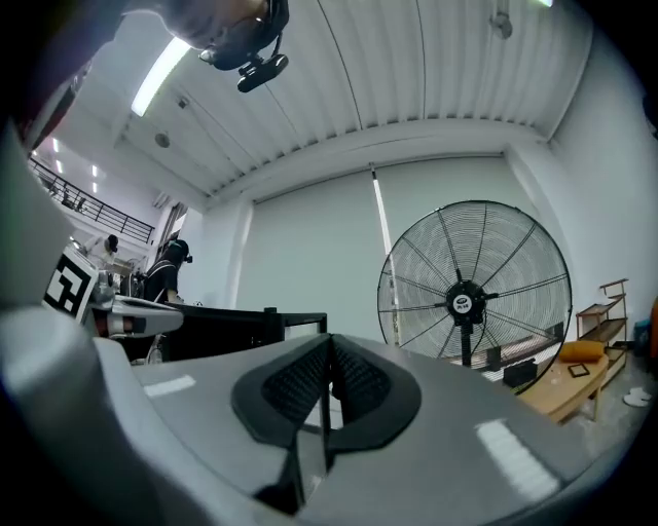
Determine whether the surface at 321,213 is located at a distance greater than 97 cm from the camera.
yes
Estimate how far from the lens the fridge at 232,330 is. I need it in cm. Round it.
Somewhere near 43 cm.
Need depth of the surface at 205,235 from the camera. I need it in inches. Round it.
Approximately 81 in.
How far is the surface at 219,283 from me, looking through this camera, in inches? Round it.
Maybe 64 in.
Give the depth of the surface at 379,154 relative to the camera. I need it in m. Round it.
Close to 1.49 m.
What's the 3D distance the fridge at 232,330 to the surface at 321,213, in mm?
The distance is about 1439 mm.
